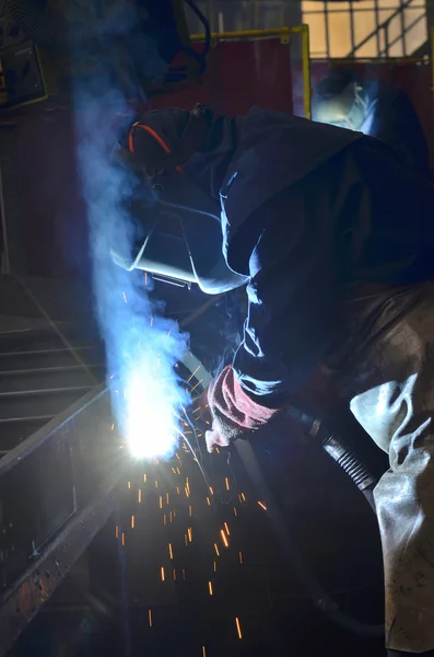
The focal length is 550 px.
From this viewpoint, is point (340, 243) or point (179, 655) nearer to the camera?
point (340, 243)

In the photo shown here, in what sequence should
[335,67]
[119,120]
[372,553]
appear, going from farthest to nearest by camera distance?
[335,67] > [372,553] > [119,120]

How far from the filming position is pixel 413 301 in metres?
1.45

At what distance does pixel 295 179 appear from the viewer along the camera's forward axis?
1.36 meters

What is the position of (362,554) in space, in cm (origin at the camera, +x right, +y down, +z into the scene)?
(77, 119, 291)

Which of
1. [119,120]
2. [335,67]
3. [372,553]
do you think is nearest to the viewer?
[119,120]

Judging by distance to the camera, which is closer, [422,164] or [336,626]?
[336,626]

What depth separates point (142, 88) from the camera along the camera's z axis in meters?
2.91

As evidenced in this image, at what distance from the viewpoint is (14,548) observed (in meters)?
1.28

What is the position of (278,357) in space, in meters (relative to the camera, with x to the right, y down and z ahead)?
(0.17, 0.08, 1.50)

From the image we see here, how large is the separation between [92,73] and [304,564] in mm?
2401

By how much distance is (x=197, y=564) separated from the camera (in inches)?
107

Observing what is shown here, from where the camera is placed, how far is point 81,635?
237 centimetres

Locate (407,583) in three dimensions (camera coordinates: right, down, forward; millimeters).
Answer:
(460, 615, 1335)

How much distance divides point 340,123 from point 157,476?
2557mm

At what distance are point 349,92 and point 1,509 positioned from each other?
3159mm

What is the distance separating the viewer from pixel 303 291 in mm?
1420

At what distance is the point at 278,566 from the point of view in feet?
9.50

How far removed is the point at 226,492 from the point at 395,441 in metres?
1.51

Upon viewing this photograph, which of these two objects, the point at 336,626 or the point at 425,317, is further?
the point at 336,626

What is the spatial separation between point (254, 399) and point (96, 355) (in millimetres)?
983

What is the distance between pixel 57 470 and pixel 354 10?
8316 mm

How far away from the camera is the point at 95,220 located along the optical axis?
2.04 meters
